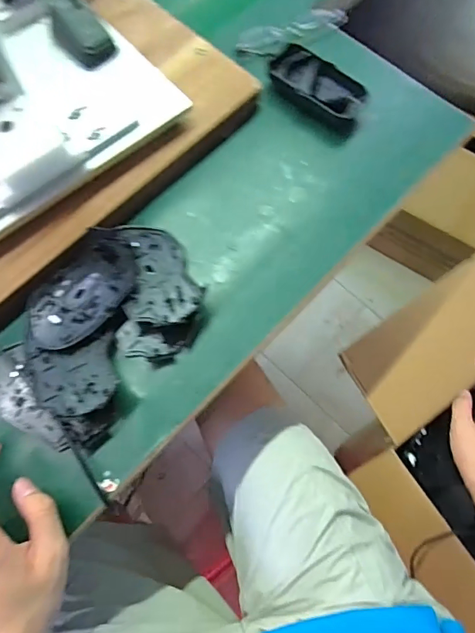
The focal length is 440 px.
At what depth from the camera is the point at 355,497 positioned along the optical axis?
536 millimetres

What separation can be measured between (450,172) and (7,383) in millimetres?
1004

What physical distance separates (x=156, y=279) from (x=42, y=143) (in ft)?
0.472

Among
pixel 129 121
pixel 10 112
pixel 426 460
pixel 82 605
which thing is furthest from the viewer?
pixel 426 460

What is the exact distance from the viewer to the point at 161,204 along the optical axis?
44.0cm

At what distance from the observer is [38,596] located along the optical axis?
0.307m

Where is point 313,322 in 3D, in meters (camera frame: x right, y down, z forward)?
(0.204, 0.015, 1.187)

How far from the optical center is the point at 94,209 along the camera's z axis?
410mm

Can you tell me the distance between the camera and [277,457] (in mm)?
515

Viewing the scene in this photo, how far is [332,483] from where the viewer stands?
1.671ft

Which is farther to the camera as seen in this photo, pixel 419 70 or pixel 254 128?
pixel 419 70

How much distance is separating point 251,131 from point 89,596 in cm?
53.6

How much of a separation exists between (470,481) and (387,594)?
0.149 metres

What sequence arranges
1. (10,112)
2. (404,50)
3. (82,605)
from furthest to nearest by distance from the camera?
(404,50) → (82,605) → (10,112)

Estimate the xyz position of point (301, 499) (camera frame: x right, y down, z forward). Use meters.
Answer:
(0.072, 0.207, 0.500)

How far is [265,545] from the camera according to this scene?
498mm

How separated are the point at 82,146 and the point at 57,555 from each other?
323mm

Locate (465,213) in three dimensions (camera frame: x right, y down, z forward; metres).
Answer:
(0.531, -0.239, 1.027)

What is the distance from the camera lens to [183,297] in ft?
1.279

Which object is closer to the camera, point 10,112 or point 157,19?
point 10,112

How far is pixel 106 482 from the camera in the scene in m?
0.362

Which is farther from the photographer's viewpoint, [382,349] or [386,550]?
[382,349]

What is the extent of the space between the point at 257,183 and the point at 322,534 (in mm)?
389
